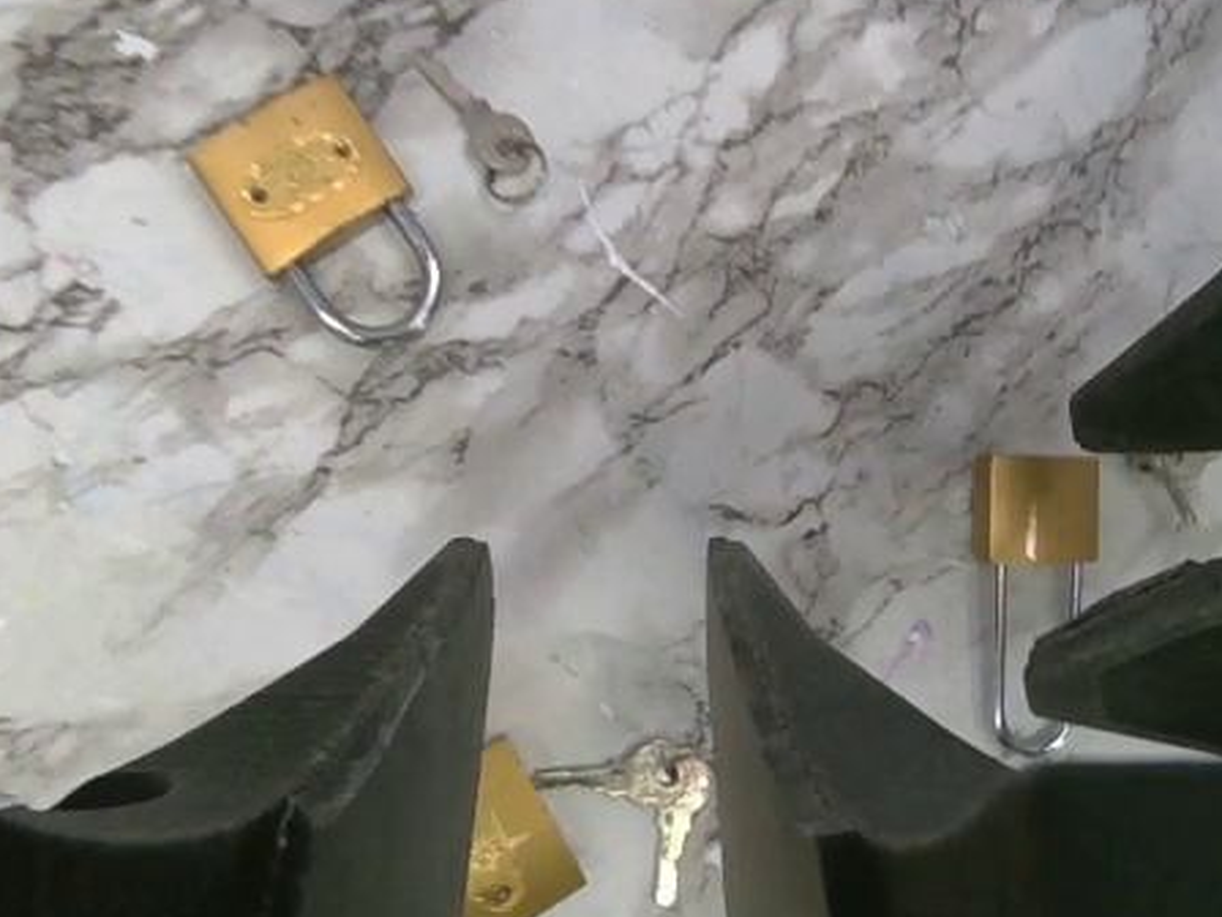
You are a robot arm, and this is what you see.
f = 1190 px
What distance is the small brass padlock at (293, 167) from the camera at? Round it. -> About 25 centimeters.
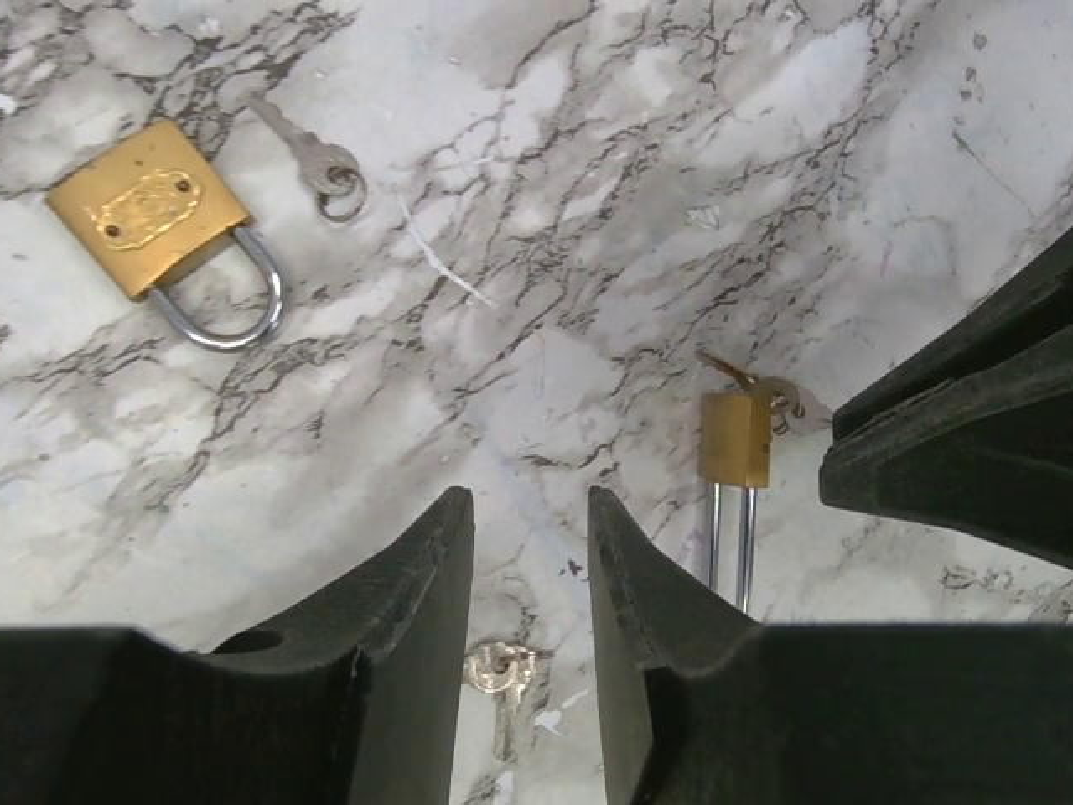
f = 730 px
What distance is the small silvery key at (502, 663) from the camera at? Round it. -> About 21 centimeters.
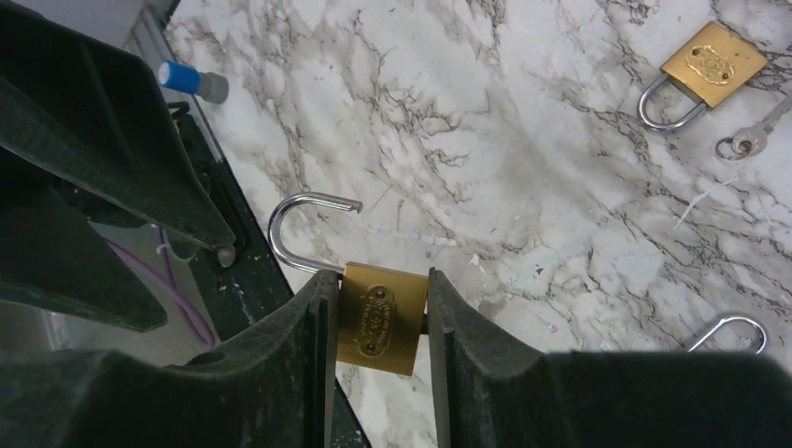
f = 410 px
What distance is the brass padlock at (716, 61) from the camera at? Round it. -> About 21 centimeters.
